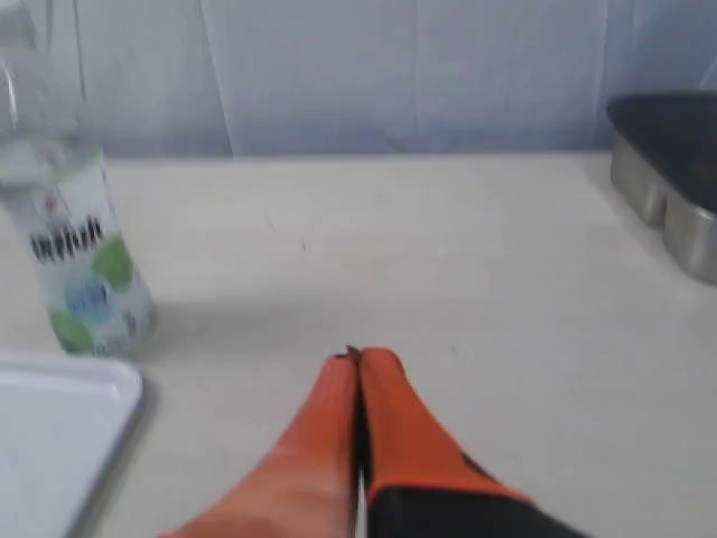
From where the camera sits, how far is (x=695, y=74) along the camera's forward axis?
2.133ft

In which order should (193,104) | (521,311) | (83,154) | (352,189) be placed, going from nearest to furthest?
(83,154)
(521,311)
(352,189)
(193,104)

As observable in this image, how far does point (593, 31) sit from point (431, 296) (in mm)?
393

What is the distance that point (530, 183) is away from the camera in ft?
2.010

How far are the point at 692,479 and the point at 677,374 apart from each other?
0.081m

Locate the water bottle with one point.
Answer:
(78, 258)

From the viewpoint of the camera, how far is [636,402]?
35.2 cm

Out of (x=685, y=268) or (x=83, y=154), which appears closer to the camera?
(x=83, y=154)

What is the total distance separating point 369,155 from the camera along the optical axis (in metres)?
0.727

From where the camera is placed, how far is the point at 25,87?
322 mm

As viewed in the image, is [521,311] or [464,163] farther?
[464,163]

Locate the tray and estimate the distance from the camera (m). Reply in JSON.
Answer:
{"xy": [56, 437], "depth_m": 0.353}

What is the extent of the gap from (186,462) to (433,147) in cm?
50.3

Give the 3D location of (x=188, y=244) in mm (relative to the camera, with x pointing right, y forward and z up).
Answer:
(-164, 539, 1)

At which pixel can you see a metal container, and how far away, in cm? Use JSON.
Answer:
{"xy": [671, 179], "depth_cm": 46.0}

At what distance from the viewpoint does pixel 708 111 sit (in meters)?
0.565

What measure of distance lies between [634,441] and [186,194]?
499 mm

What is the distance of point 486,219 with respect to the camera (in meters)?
0.552

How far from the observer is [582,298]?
440 mm

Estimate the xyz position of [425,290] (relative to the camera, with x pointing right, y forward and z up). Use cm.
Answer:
(5.7, 46.0, -3.7)
